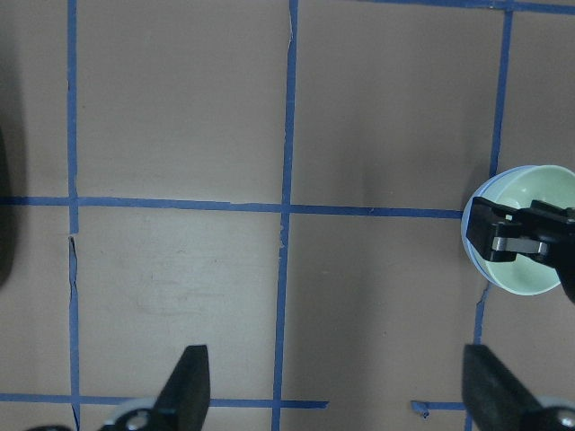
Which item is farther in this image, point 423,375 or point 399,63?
point 423,375

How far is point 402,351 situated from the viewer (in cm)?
52.0

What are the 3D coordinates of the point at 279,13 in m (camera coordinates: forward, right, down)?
(0.454, -0.016, -0.218)

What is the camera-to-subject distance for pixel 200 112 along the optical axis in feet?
1.54

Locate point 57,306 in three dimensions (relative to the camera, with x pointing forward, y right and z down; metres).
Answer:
(0.497, -0.281, 0.110)

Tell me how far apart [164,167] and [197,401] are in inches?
15.18

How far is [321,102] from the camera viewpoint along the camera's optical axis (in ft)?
1.54

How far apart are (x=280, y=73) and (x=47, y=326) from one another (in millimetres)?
405

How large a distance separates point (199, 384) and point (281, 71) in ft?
1.29

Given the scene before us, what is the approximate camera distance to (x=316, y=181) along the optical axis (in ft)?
1.59

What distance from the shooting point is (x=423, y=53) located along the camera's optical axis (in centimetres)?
46.5

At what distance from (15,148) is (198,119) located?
0.21 meters

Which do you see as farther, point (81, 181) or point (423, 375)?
point (423, 375)

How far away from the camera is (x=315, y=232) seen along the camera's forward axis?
19.45 inches

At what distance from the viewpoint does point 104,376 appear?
0.51m

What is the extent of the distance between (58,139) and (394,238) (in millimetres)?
399

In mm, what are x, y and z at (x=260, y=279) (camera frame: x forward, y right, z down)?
(501, -40, 78)

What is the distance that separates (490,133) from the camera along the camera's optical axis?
0.48 meters

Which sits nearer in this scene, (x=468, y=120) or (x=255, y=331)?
(x=468, y=120)

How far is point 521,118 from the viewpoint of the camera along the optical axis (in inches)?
18.85

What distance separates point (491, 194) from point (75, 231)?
46.2cm
